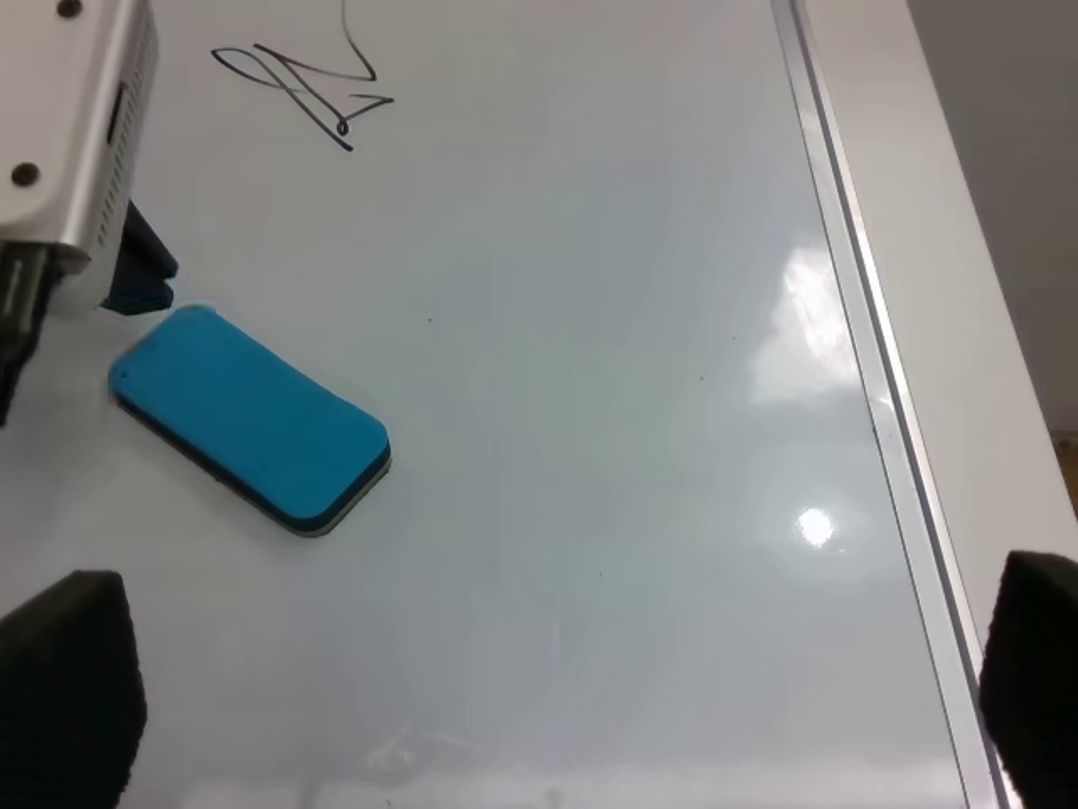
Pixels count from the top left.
- From the gripper camera's point of view, where exactly is the notes? Please answer with x, y, z in centimetres using the axes x right, y down, z forward.
= (-12.1, -16.9, 53.3)
- Estimate where the eraser is relative to the camera in 3D, returning x, y, z in centimetres with axes x right, y down, z forward.
= (-11.0, 0.4, 39.2)
